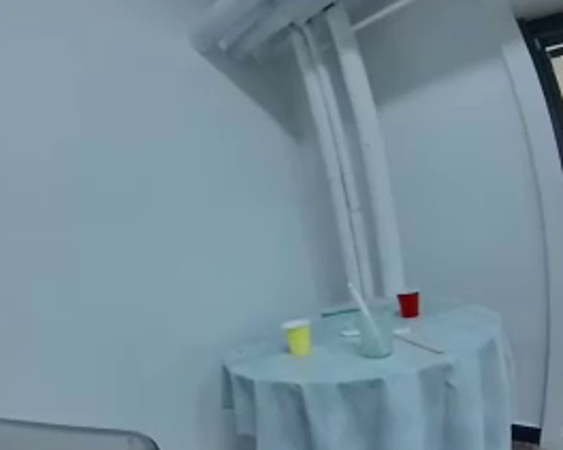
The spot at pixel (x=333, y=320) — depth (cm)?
approximately 103.0 centimetres
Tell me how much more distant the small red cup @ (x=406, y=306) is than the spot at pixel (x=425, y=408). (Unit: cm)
approximately 37.3 centimetres
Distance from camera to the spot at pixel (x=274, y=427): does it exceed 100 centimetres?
no
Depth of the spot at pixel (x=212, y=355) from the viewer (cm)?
approximately 114.2 centimetres
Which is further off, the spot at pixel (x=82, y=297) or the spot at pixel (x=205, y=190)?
the spot at pixel (x=205, y=190)
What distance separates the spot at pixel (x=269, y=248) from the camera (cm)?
approximately 148.8 centimetres
